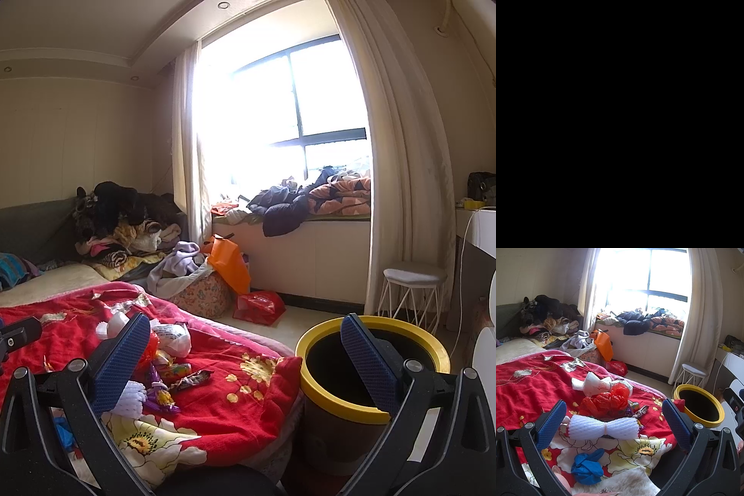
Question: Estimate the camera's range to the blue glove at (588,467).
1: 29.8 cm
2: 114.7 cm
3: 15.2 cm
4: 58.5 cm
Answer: 3

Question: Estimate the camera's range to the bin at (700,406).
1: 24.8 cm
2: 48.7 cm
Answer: 2

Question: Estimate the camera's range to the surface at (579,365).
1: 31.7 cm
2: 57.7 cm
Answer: 2

